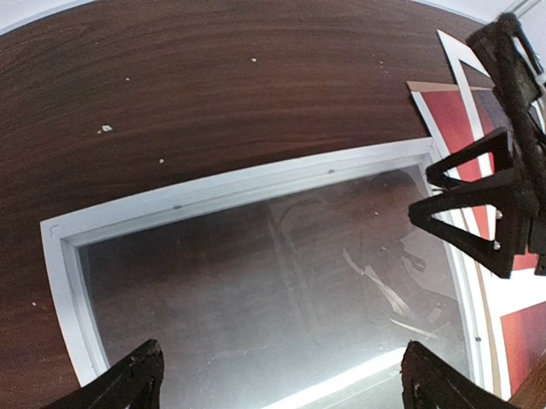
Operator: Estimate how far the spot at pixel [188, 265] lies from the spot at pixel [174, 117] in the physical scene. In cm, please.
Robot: Around 11.2 centimetres
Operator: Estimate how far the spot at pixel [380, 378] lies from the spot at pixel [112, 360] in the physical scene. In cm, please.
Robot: Around 20.4 centimetres
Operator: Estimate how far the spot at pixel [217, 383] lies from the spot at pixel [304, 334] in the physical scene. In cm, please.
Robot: Around 7.0 centimetres
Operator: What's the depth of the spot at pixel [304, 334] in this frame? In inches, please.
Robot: Around 7.6 inches
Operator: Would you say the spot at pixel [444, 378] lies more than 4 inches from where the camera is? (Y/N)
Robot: N
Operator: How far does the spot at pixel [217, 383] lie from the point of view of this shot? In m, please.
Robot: Around 0.170 metres
